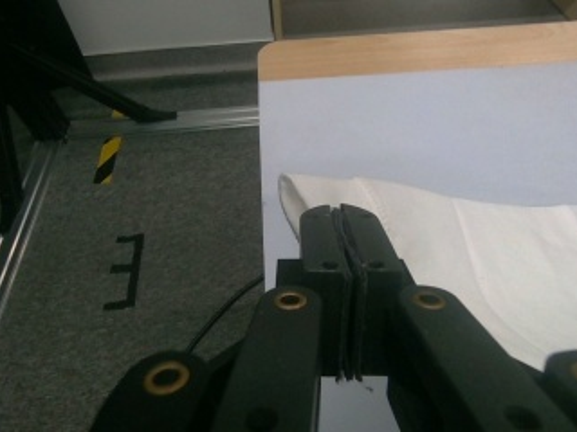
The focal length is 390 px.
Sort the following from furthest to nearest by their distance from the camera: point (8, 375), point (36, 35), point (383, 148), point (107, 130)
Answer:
point (107, 130), point (36, 35), point (8, 375), point (383, 148)

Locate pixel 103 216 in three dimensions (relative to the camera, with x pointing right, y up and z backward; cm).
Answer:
(-47.6, -0.2, -101.3)

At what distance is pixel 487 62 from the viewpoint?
35.9cm

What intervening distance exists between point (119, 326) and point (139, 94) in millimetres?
805

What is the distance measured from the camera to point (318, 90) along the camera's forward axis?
311mm

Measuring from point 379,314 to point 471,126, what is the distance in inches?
9.76

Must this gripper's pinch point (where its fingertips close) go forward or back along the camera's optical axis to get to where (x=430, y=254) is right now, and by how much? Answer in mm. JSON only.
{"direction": "forward", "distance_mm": 107}

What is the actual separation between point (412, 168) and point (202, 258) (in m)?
0.740

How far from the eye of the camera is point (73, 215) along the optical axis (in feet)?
3.344

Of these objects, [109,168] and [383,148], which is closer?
[383,148]

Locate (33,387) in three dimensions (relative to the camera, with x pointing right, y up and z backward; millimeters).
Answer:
(-503, -340, -773)

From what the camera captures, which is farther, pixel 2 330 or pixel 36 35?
pixel 36 35

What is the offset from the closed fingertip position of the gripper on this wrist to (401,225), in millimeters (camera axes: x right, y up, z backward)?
(56, 2, -118)

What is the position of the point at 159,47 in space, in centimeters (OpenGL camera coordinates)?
(-42.4, 55.6, -129.1)

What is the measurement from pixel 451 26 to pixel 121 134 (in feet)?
4.030

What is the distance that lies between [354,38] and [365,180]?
210 millimetres

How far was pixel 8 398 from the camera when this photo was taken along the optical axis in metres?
0.764

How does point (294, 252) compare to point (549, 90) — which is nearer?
point (294, 252)

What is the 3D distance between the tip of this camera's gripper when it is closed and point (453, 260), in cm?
13.4

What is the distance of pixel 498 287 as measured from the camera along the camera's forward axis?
0.681 ft

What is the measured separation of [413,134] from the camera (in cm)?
27.9

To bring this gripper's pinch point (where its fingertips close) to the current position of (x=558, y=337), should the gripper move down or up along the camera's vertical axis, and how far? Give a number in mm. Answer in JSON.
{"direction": "down", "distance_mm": 53}

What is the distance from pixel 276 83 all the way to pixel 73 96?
1.235m

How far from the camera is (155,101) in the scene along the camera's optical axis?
1281 mm

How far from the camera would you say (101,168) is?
112.1cm

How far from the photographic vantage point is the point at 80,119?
1.244 m

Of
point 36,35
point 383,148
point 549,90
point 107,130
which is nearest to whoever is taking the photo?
point 383,148
